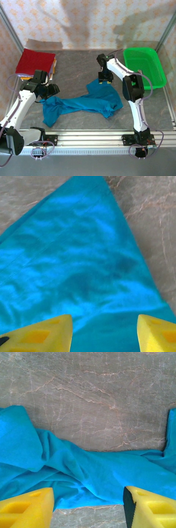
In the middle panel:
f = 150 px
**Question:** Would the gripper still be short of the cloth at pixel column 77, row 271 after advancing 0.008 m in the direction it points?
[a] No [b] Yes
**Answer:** b

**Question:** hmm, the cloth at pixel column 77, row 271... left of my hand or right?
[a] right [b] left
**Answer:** b

